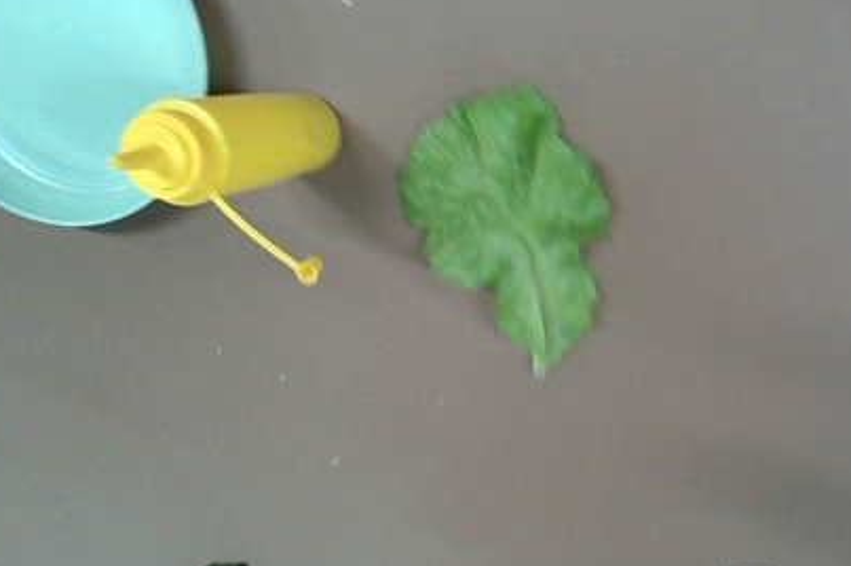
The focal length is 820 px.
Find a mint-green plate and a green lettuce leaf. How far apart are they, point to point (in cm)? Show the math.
Mint-green plate: at (41, 13), depth ≈ 49.0 cm
Green lettuce leaf: at (505, 201), depth ≈ 47.5 cm
Offset across the image ≈ 30.6 cm
Depth offset = 49.0 - 47.5 = 1.5 cm
Straight-line distance = √(offset across the image² + depth offset²) = √(30.6² + 1.5²) = 30.6 cm
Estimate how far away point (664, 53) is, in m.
0.453
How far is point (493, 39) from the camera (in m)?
0.463
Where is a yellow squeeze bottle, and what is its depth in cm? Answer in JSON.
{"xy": [191, 151], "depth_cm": 35.0}
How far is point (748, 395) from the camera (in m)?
0.498
